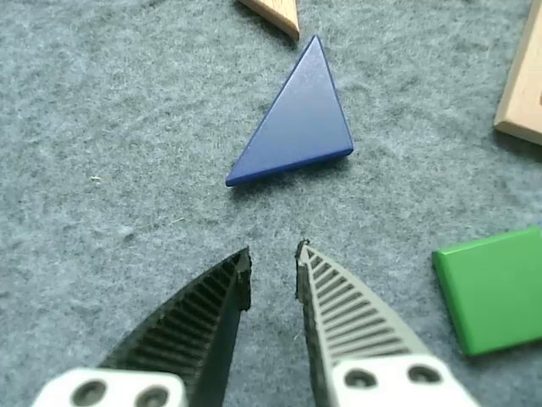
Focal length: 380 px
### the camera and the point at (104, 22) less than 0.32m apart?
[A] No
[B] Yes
B

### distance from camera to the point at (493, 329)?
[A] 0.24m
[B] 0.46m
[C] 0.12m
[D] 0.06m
C

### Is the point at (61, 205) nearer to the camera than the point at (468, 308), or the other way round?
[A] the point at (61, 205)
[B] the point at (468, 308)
B

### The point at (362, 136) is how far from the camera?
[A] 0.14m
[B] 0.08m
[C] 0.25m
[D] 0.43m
A

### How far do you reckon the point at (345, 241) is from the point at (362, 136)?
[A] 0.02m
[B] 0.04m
B

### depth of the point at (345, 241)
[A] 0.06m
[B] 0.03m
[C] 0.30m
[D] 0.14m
D

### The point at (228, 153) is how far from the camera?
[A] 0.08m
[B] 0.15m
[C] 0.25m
B

